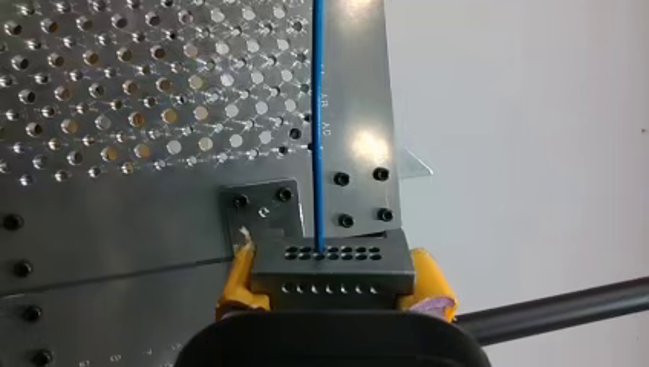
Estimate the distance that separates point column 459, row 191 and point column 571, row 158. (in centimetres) around 10.3 cm
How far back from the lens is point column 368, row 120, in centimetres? around 32.5 cm
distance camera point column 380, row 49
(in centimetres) around 32.0 cm
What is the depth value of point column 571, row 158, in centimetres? around 39.9 cm
